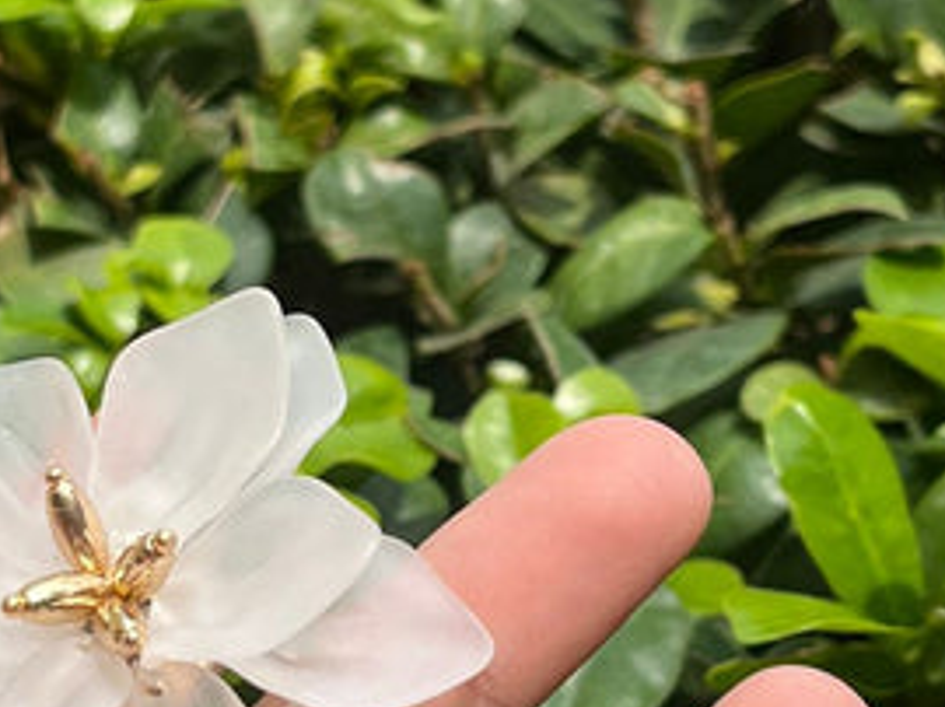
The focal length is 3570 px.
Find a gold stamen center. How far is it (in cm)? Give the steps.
Pixel: (96, 575)
Edges: (47, 470), (138, 659)
Size in pixels = sqrt((138 - 47)**2 + (659 - 470)**2) = 210 px
Real size ~ 1.6 cm
Distance = focal length * real size / size in pixels = 3570 * 1.6 / 210 = 27.2 cm
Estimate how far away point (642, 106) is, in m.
0.320
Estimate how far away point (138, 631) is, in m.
0.279
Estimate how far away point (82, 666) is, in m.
0.281
